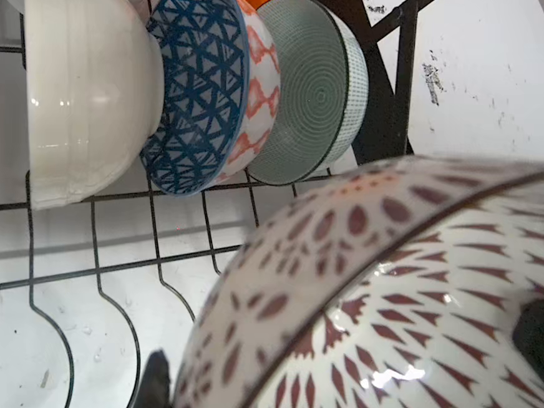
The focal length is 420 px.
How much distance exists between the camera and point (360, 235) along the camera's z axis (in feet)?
0.232

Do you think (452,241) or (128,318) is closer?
(452,241)

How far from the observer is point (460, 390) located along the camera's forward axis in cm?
14.8

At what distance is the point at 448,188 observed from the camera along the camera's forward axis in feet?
0.244

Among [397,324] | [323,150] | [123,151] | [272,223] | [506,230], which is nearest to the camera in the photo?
[272,223]

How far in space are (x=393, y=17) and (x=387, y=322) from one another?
224 mm

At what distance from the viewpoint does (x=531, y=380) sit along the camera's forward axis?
14.3cm

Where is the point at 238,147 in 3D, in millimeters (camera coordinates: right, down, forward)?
(-17, -26, 202)

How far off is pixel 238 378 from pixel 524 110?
0.578 meters

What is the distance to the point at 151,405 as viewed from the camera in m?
0.079

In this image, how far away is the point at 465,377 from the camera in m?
0.148

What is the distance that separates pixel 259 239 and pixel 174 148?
19.7cm

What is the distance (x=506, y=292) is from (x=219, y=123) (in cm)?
18.1

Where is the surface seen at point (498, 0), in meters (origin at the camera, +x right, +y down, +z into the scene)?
(0.293, -0.255, 0.598)

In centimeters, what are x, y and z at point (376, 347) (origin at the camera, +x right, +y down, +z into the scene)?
(3.0, 3.9, 14.7)

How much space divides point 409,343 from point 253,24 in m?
0.137

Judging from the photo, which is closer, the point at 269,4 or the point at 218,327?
the point at 218,327

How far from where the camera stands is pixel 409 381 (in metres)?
0.149

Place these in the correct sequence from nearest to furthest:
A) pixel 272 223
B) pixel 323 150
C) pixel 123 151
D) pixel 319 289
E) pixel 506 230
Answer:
1. pixel 319 289
2. pixel 272 223
3. pixel 506 230
4. pixel 123 151
5. pixel 323 150

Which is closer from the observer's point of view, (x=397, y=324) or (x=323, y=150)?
(x=397, y=324)

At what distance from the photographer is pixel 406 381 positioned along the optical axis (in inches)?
5.87

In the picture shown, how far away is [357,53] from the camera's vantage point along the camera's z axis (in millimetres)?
241
